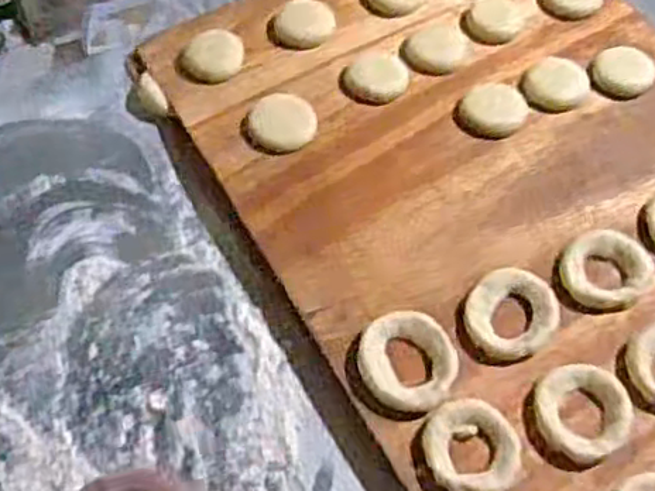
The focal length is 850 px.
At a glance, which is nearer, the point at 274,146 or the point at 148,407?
the point at 148,407

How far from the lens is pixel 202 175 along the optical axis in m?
0.711

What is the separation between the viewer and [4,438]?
0.588 m

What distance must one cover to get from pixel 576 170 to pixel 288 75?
0.836 ft

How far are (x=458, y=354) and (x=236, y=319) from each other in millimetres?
167

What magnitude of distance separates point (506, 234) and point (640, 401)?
0.523 ft

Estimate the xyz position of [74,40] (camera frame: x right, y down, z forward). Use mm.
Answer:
(-619, -502, 2066)

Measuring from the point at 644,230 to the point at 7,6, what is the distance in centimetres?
183.1

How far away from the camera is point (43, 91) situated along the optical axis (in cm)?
75.4

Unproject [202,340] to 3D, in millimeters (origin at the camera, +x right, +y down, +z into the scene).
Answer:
(-93, 71, 633)

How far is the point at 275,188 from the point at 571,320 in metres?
0.245

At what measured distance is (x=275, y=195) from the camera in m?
0.666

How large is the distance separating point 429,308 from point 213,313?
0.163m

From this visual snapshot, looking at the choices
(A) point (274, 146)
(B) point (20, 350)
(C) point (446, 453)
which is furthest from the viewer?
(A) point (274, 146)

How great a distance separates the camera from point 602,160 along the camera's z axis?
0.701 metres

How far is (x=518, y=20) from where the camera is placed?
0.772 metres

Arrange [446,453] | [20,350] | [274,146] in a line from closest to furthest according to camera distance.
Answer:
1. [446,453]
2. [20,350]
3. [274,146]

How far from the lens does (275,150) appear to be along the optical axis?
69.5 centimetres

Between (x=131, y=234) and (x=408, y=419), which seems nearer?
(x=408, y=419)

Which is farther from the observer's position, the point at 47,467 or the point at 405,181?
the point at 405,181

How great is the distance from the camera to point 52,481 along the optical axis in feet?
1.874

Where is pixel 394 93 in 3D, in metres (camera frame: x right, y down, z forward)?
(0.057, -0.130, 0.728)

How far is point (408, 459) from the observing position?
56.4 centimetres
